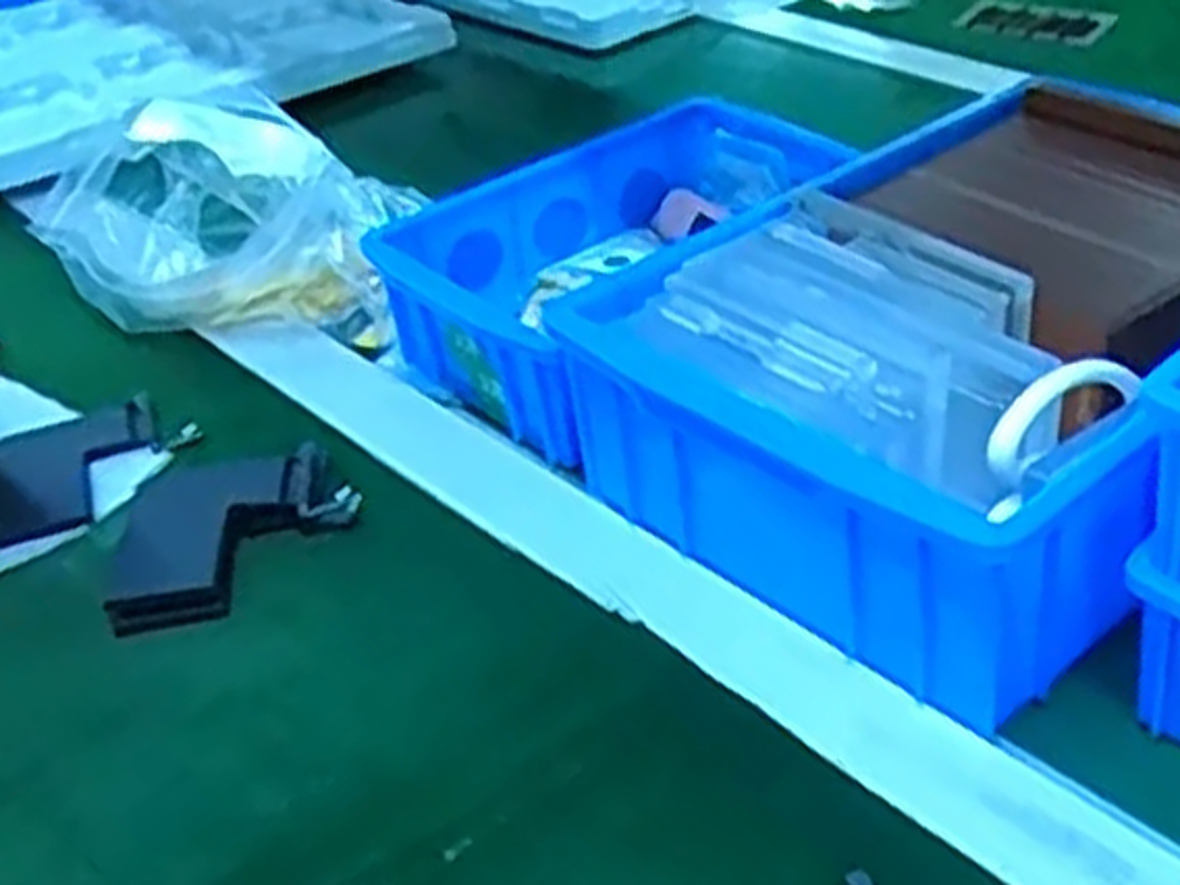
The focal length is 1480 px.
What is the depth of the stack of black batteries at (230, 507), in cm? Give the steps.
Edge pixels: (103, 608), (326, 453)
Physical span ≈ 9.9 cm
Span in the image = √((326 − 103)² + (608 − 453)²) = 272 px
Distance from the camera = focal length × physical span / span in the image = 1480 × 9.9 / 272 = 53.9 cm
